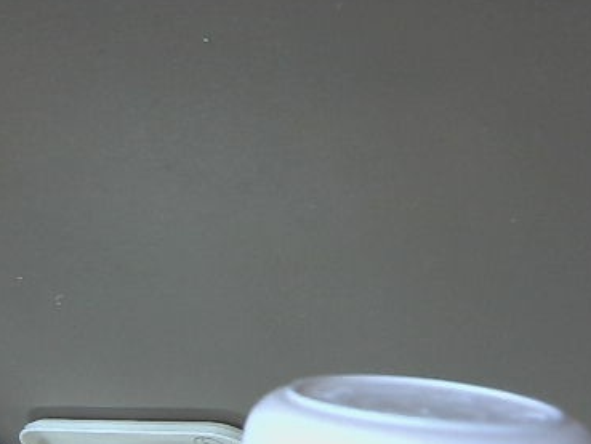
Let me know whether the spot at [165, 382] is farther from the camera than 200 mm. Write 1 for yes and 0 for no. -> 1
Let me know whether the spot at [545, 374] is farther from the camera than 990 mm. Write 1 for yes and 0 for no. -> 0
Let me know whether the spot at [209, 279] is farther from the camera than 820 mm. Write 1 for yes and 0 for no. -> 0
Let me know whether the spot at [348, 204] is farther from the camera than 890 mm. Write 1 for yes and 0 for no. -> 0
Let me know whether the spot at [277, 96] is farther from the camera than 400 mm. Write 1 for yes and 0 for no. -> 0
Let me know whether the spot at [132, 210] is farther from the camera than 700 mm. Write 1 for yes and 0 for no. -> 0
